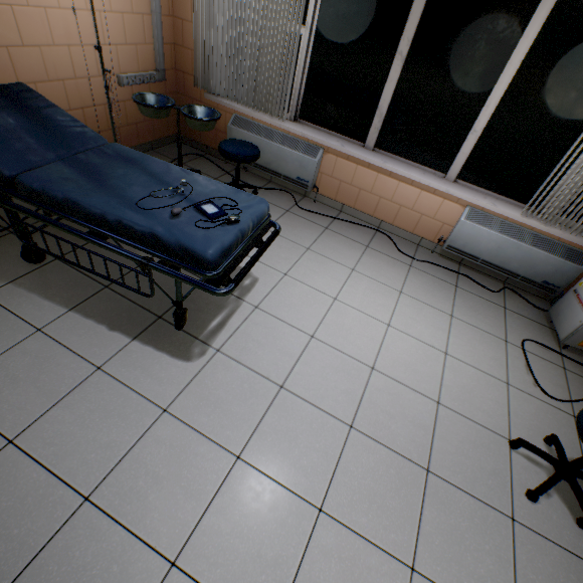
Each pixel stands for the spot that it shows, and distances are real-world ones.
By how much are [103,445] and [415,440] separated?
1.79m

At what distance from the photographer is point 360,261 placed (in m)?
3.28

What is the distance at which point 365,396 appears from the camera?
2.18 m

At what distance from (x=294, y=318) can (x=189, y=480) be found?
130cm

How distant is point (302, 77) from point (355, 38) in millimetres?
634

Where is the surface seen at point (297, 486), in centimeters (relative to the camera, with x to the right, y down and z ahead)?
(3, 103, 172)

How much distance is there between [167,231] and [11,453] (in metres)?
1.31

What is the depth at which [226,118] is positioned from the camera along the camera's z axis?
13.0 ft

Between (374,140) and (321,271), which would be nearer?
(321,271)

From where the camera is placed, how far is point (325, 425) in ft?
6.50

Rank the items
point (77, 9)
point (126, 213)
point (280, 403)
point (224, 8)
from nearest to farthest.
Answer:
point (126, 213)
point (280, 403)
point (77, 9)
point (224, 8)

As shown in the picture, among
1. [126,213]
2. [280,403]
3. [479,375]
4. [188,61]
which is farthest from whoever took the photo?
[188,61]

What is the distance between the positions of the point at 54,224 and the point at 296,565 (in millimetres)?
2161

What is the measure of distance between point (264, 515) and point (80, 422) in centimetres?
108

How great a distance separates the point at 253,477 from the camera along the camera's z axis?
5.60ft

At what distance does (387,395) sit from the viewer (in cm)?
222

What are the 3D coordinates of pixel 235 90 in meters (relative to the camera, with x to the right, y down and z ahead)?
(-0.63, -2.26, 3.62)

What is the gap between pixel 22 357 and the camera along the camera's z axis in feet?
6.34

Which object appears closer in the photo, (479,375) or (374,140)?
(479,375)

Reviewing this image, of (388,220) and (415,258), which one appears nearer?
(415,258)

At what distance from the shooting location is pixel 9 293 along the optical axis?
2229 mm

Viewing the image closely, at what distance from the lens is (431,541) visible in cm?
165

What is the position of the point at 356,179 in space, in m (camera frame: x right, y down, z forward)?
(0.74, -1.28, 3.66)
